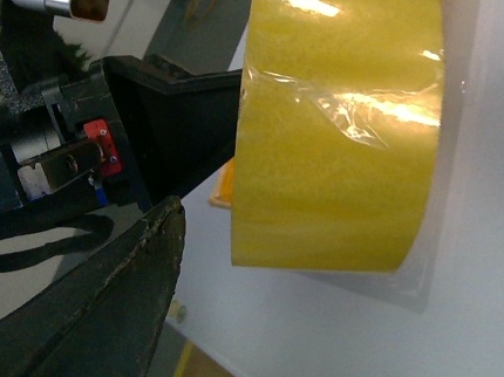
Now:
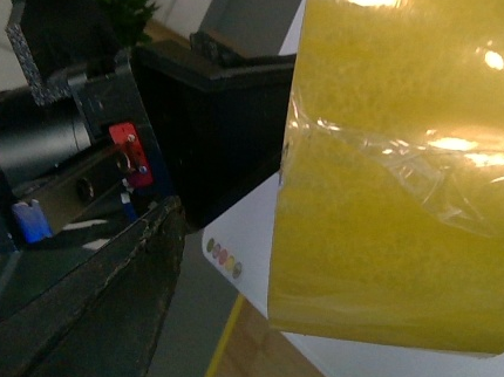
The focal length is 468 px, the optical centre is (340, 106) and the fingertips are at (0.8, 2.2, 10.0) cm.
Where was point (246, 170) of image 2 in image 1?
[202, 159]
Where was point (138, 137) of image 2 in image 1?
[110, 132]
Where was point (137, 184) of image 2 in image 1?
[108, 172]
